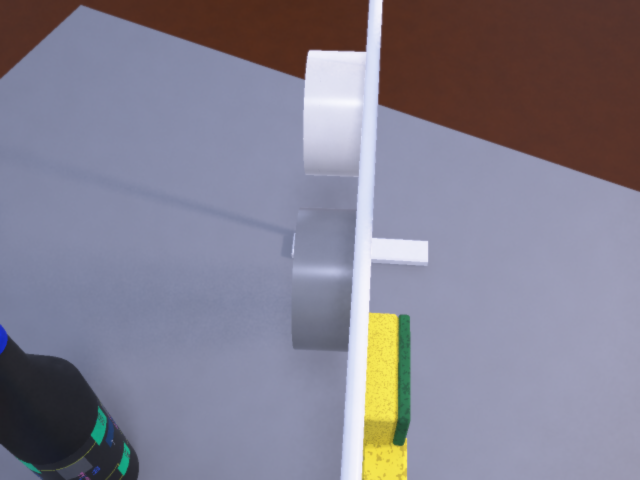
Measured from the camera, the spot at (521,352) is 76.1 centimetres away.
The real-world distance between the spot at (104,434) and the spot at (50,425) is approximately 7.9 centimetres.
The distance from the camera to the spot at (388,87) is 215.8 centimetres.
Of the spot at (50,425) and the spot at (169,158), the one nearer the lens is the spot at (50,425).
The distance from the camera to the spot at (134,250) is 84.4 centimetres.
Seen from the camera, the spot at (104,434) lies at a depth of 58.7 centimetres.
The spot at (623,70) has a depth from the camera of 218.9 centimetres.
